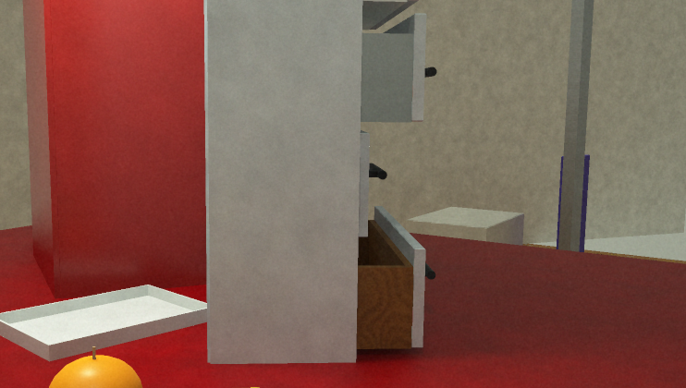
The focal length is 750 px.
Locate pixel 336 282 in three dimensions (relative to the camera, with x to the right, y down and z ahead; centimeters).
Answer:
(-0.6, 9.2, 78.3)

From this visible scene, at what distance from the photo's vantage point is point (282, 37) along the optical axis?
29.41 inches

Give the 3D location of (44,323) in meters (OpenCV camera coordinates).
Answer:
(-0.360, 0.157, 0.899)

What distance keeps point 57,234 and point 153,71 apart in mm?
258

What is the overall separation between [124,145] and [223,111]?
34.2 centimetres

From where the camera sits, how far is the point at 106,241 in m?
1.04

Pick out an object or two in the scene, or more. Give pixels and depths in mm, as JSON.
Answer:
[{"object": "tray", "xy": [97, 320], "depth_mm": 918}]

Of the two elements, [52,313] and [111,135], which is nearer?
[52,313]

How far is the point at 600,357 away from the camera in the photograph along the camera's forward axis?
2.720 feet

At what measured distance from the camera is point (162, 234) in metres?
1.08

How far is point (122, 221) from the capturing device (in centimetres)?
104.9

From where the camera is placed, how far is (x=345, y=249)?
78.0cm

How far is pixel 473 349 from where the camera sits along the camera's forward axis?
0.84 metres

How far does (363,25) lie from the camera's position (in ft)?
3.33

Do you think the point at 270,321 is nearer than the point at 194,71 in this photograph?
Yes

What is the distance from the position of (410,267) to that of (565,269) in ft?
1.80

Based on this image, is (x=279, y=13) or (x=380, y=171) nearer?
(x=279, y=13)

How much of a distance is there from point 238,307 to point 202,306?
0.19 metres
